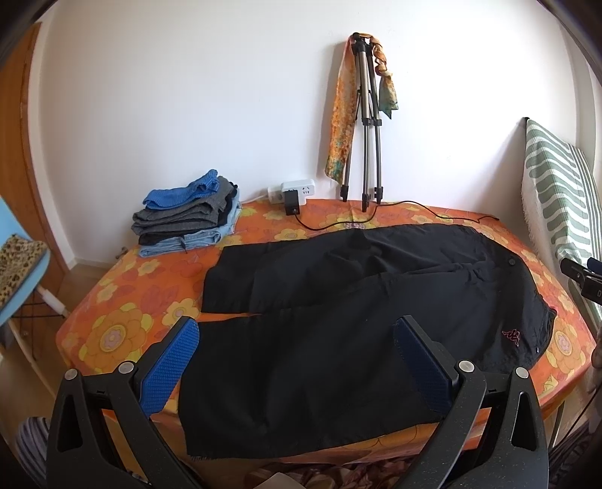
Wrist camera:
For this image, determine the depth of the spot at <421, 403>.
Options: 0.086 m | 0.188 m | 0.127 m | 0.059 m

0.188 m

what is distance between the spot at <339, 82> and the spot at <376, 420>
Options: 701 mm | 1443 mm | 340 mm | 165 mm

701 mm

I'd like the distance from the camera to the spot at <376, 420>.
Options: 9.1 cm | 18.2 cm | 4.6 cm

18.2 cm

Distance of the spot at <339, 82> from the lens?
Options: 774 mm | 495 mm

495 mm

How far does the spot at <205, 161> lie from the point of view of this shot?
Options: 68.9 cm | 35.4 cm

68.9 cm

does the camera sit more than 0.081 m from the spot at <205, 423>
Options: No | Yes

Yes

